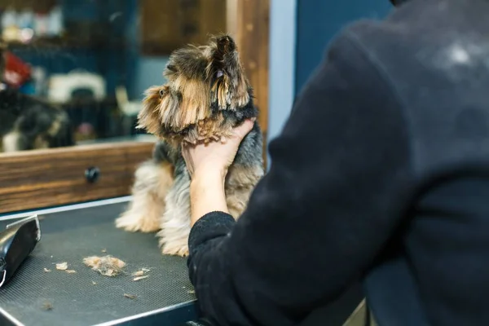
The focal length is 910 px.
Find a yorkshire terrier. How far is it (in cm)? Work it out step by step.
Position in the image: (194, 121)
Opposite edges: (163, 253), (226, 35)
Size in pixels = sqrt((226 - 163)^2 + (253 - 35)^2) = 227 px
True size ≈ 33.0 cm
Depth = focal length * true size / size in pixels = 910 * 33.0 / 227 = 132.3 cm
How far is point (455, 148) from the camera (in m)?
0.885
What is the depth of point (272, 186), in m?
0.956
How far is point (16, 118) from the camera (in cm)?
165.6
